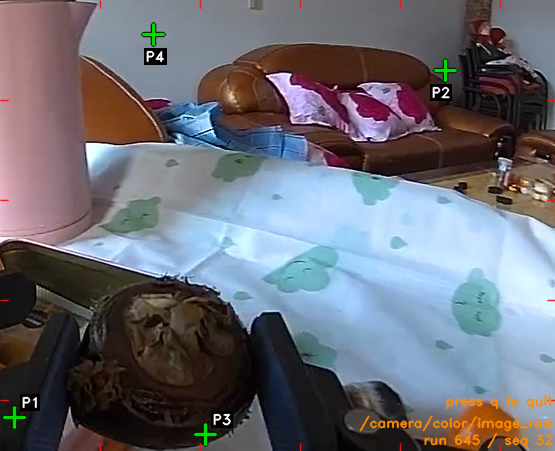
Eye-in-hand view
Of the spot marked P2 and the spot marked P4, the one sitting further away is the spot marked P2.
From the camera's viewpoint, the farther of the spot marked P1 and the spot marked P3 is the spot marked P3.
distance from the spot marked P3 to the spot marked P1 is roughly 0.04 metres
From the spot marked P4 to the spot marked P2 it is 2.75 metres.
